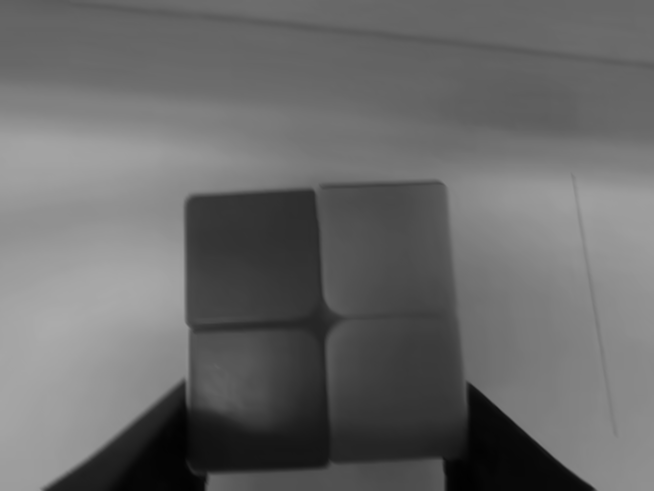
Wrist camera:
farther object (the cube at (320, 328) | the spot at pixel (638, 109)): The spot at pixel (638, 109)
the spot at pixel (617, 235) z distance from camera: 6.6 inches
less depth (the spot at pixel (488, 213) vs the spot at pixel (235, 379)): The spot at pixel (235, 379)
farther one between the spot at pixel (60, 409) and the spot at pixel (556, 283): The spot at pixel (556, 283)
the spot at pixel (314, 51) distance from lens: 7.4 inches
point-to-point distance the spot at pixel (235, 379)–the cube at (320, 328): 0.7 inches
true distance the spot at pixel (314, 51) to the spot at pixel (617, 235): 5.5 inches
